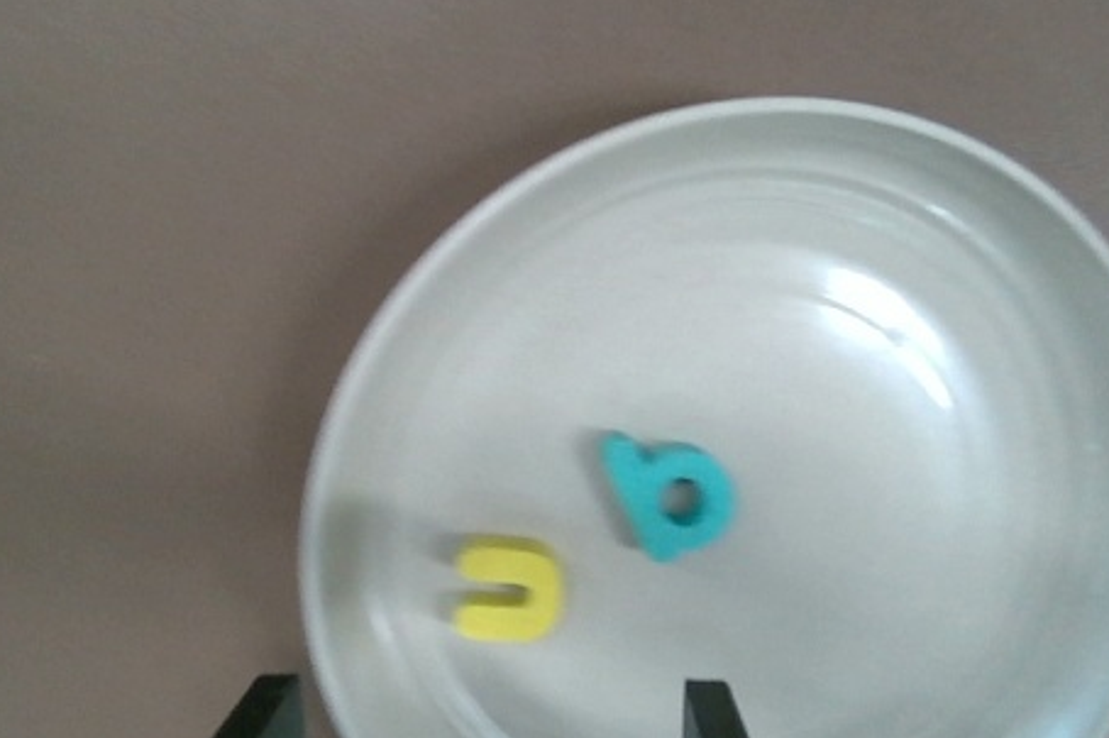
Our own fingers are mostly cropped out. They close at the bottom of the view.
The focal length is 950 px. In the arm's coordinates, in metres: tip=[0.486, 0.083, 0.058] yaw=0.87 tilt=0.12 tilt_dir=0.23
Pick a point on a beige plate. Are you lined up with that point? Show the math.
Beige plate: at (946, 526)
Spot straight below the gripper: (488, 596)
Offset right in the picture ≈ 0.112 m
Offset up in the picture ≈ 0.010 m
Picture right, in the arm's axes = (cos(yaw), sin(yaw)) = (cos(0.87), sin(0.87)) = (0.645, 0.764)
Picture up, in the arm's axes = (-sin(yaw), cos(yaw)) = (-0.764, 0.645)
Move = offset right × picture right + offset up × picture up = 0.112 × (0.645, 0.764) + 0.010 × (-0.764, 0.645) = (0.065, 0.092) m
Goal = tip + move = (0.486, 0.083) + (0.065, 0.092) = (0.551, 0.175) m
Distance to move = √(0.065² + 0.092²) = 0.113 m
Lined up (within 0.02 m)? 0.113 ≥ 0.02, so no
